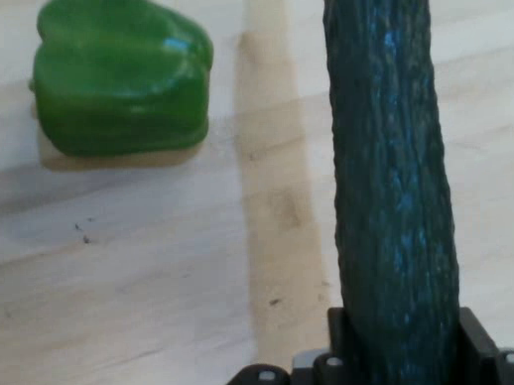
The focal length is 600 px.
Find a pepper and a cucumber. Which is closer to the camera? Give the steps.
Pepper: at (121, 74), depth ~ 26.1 cm
Cucumber: at (393, 189), depth ~ 15.9 cm
Depths: 15.9 < 26.1
Closer: cucumber
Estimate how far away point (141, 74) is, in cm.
26.4
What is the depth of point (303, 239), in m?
0.316
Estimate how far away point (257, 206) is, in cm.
31.8
